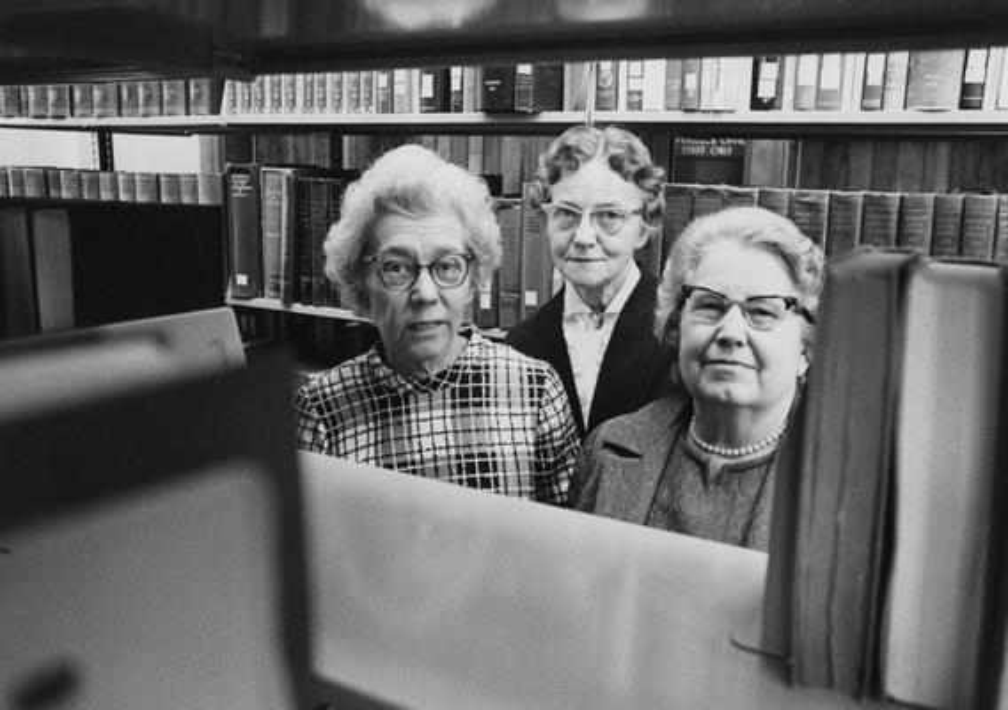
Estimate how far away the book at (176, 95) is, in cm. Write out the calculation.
Opposite edges: (174, 79), (174, 116)
True span: about 11.7 cm
Span in the image = 116 - 79 = 37 px
Focal length: about 930 px
Depth = focal length * true span / span in the image = 930 * 11.7 / 37 = 294.1 cm
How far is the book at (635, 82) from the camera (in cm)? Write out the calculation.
Opposite edges: (635, 61), (634, 110)
True span: about 11.8 cm
Span in the image = sqrt((635 - 634)^2 + (110 - 61)^2) = 49 px
Depth = focal length * true span / span in the image = 930 * 11.8 / 49 = 224.0 cm
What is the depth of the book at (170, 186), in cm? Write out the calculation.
Opposite edges: (169, 173), (169, 204)
True span: about 10.1 cm
Span in the image = 204 - 173 = 31 px
Depth = focal length * true span / span in the image = 930 * 10.1 / 31 = 303.0 cm
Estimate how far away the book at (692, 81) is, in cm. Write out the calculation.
Opposite edges: (691, 59), (689, 111)
True span: about 12.1 cm
Span in the image = sqrt((691 - 689)^2 + (111 - 59)^2) = 52 px
Depth = focal length * true span / span in the image = 930 * 12.1 / 52 = 216.4 cm
